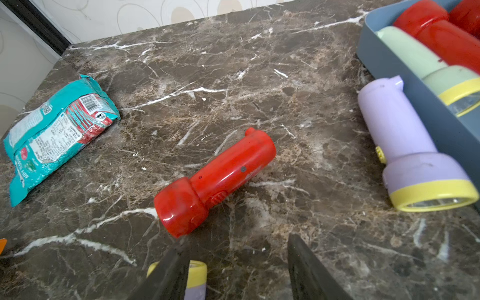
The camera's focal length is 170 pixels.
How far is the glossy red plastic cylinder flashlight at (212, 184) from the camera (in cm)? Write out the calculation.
Physical size ≈ 11.8 cm
Edge pixels: (161, 221), (273, 142)
Size in the image = √((273 - 161)² + (221 - 142)²) = 137 px
Depth = focal length · physical size / size in the image = 170 · 11.8 / 137 = 14.6 cm
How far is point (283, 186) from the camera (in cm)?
17.6
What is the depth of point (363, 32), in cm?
21.2
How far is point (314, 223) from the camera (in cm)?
15.6
